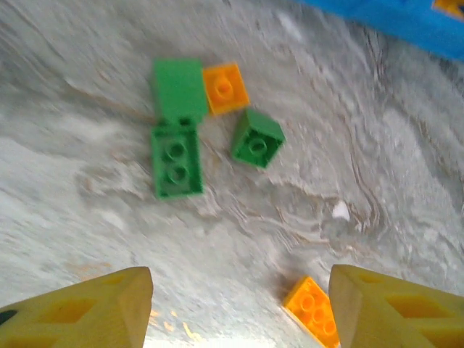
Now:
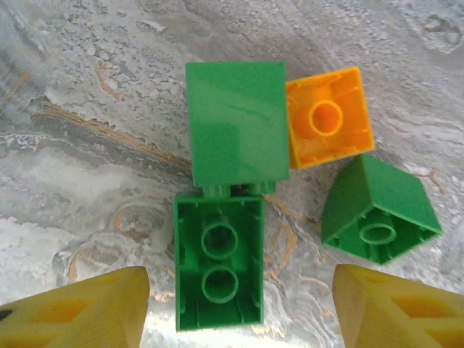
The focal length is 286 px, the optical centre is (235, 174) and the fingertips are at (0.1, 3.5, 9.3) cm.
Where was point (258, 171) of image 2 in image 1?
[193, 109]
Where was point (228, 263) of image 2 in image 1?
[182, 164]
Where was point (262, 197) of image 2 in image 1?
[197, 129]
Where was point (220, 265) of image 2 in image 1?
[178, 165]
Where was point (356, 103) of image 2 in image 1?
[238, 81]
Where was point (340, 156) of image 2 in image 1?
[234, 107]
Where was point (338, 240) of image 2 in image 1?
[239, 154]
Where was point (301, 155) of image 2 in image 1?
[214, 106]
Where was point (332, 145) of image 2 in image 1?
[229, 102]
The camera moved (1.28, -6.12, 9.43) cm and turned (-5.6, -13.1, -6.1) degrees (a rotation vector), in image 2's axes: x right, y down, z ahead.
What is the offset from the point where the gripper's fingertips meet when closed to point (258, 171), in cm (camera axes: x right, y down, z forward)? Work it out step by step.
In image 1: (193, 109)
Lens distortion: small
Without the rotation = (193, 109) rotated by (5.6, 13.1, 6.1) degrees = (267, 78)
Shift in y = 78 − 171 = -93 px
Pixels from centre = 78 − 174 = -96 px
Depth = (focal length × move down − pixels from centre × move ahead) / shift = (286 × (-6.12) − (-96) × 9.43) / (-93) = (-1750.32 − (-905.28)) / (-93) = -845.04 / (-93) = 9.1 cm
Right of the camera = (x − centre x) × depth / focal length = (258 − 235) × 9.1 / 286 = 0.7 cm
Down from the camera = (y − centre y) × depth / focal length = (171 − 174) × 9.1 / 286 = -0.1 cm
From the fingertips = (right, down, depth) − fingertips = (0.7, -0.1, 9.1) − (0.1, 3.5, 9.3) = (0.6, -3.6, -0.2) cm
Between the fingers? no
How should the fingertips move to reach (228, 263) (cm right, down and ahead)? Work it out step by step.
In image 1: (182, 164)
Lens distortion: small
Without the rotation = (182, 164) rotated by (5.6, 13.1, 6.1) degrees = (251, 134)
Shift in y = 134 − 263 = -129 px
Pixels from centre = 134 − 174 = -40 px
Depth = (focal length × move down − pixels from centre × move ahead) / shift = (286 × (-6.12) − (-40) × 9.43) / (-129) = (-1750.32 − (-377.2)) / (-129) = -1373.12 / (-129) = 10.6 cm
Right of the camera = (x − centre x) × depth / focal length = (228 − 235) × 10.6 / 286 = -0.3 cm
Down from the camera = (y − centre y) × depth / focal length = (263 − 174) × 10.6 / 286 = 3.3 cm
From the fingertips = (right, down, depth) − fingertips = (-0.3, 3.3, 10.6) − (0.1, 3.5, 9.3) = (-0.4, -0.2, 1.3) cm
Between the fingers? maybe
